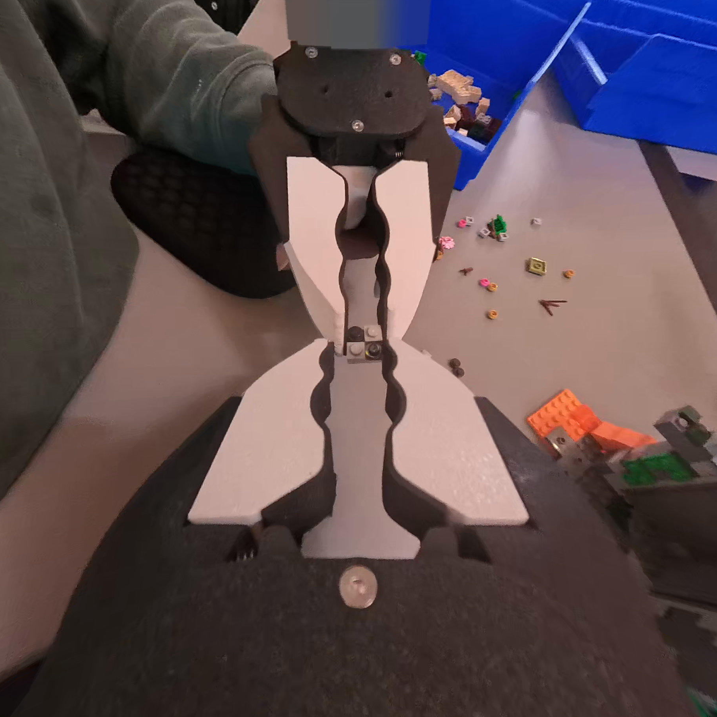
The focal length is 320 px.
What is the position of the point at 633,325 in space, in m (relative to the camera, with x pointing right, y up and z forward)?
(0.254, 0.030, 0.295)

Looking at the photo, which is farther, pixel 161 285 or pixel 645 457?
pixel 161 285

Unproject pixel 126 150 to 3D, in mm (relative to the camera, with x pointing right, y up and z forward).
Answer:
(-213, 190, 295)

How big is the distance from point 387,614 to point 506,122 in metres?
0.35

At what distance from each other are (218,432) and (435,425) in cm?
5.7

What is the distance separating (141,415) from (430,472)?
196 mm

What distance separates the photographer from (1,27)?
0.524 feet

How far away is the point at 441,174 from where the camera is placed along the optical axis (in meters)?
0.15

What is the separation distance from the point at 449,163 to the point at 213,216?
185mm

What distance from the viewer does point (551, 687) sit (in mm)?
39

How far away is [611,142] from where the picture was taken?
17.44 inches

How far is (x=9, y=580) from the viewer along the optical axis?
0.504 feet

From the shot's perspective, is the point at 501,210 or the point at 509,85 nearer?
the point at 501,210

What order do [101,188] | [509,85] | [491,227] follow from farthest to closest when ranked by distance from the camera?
[509,85]
[491,227]
[101,188]

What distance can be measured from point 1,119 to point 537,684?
0.864ft

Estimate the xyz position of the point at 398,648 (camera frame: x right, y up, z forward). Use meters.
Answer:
(0.005, -0.039, 0.043)

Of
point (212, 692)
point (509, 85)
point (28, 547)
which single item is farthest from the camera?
point (509, 85)

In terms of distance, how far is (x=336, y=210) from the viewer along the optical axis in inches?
5.75

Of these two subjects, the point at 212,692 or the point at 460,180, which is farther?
the point at 460,180

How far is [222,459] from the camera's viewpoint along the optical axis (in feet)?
0.24

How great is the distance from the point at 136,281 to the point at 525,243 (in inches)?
13.79

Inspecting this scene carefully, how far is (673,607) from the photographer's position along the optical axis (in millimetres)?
168

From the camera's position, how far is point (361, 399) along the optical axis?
223 mm
